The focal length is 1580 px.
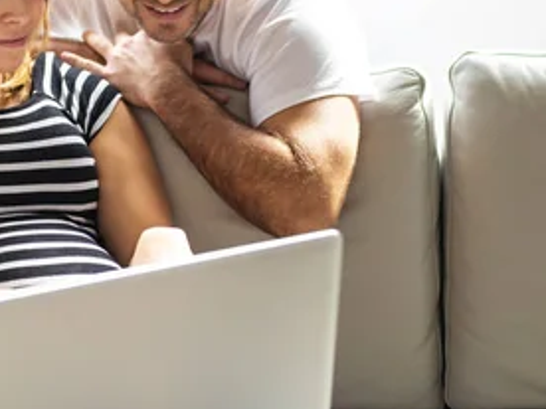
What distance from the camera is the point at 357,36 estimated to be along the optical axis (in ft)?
6.87

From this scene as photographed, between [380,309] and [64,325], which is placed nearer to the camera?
[64,325]

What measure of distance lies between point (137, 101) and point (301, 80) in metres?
0.21

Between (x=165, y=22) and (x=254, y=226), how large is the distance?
283 millimetres

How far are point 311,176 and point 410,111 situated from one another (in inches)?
7.3

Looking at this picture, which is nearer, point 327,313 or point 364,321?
point 327,313

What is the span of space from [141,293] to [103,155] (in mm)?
617

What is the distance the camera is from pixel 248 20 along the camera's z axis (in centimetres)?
202

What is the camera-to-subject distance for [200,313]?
1400mm

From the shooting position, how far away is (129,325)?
1370 mm

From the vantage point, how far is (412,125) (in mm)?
2014

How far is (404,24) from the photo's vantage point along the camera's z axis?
102 inches

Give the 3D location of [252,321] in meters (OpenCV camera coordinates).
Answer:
(-0.02, 0.11, 1.44)

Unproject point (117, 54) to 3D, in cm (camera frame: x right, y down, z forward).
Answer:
(-20, -20, 204)

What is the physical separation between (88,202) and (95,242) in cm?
5

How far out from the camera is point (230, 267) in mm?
1394

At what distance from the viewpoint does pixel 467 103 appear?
2.03 meters

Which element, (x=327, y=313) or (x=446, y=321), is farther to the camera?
(x=446, y=321)

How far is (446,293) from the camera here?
80.7 inches

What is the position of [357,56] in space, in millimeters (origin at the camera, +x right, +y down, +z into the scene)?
(108, -191, 2042)

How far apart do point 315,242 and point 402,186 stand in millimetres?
590
